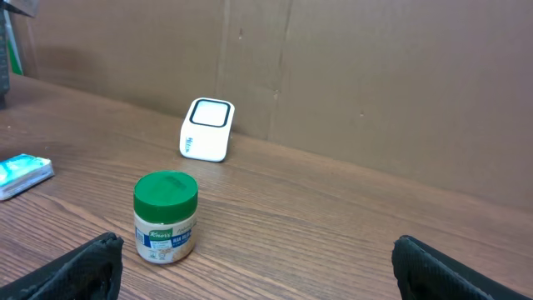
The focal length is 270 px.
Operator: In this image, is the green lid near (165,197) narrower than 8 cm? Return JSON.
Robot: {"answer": true}
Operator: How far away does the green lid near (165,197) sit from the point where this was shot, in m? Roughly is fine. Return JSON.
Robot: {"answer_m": 0.27}
